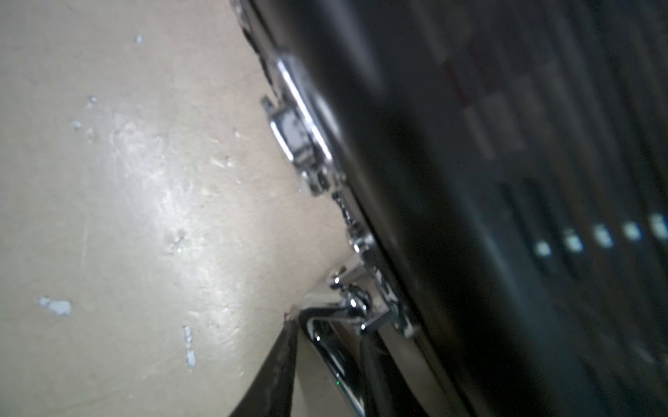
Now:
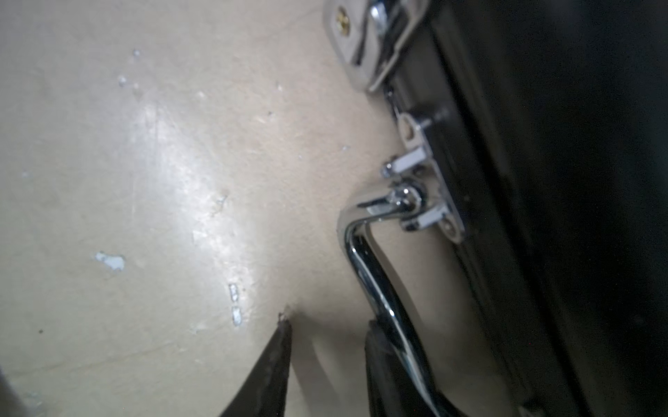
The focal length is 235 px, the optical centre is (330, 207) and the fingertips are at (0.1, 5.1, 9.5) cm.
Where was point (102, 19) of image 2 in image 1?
[58, 66]
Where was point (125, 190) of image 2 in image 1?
[76, 233]
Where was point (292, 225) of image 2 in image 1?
[248, 265]
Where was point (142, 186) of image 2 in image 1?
[94, 228]
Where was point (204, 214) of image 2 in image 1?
[159, 255]
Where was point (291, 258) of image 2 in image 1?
[247, 297]
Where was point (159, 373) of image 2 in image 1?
out of view
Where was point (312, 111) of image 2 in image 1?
[269, 156]
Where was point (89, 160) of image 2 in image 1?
[37, 203]
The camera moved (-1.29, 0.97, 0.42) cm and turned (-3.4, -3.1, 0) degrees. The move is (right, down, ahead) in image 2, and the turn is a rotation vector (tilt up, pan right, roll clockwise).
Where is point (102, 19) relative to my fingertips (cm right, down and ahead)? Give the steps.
In image 1: (58, 66)
Lens distortion: small
With the camera's turn undone = (58, 66) rotated by (3.4, 3.1, 0) degrees = (77, 55)
Shift in y = 55 - 19 = 36 px
Pixels from centre = 55 - 207 = -152 px
Depth = (focal length × move down - pixels from centre × move ahead) / shift = (235 × 0.97 - (-152) × 0.42) / 36 = (227.95 - (-63.84)) / 36 = 291.79 / 36 = 8.1 cm
Right of the camera ≈ -7.9 cm
Down from the camera ≈ -6.1 cm
From the fingertips = (right, down, depth) - fingertips = (-7.9, -6.1, 8.1) - (0.1, 5.1, 9.5) = (-8.0, -11.2, -1.4) cm
Between the fingers? no
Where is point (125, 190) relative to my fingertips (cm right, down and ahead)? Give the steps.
In image 1: (76, 233)
Lens distortion: small, but non-square pixels can throw off triangulation
Depth ≈ 9.1 cm
Right of the camera = (x - centre x) × depth / focal length = (125 - 330) × 9.1 / 235 = -7.9 cm
Down from the camera = (y - centre y) × depth / focal length = (190 - 207) × 9.1 / 235 = -0.7 cm
From the fingertips = (right, down, depth) - fingertips = (-7.9, -0.7, 9.1) - (0.1, 5.1, 9.5) = (-8.0, -5.8, -0.4) cm
Between the fingers? no
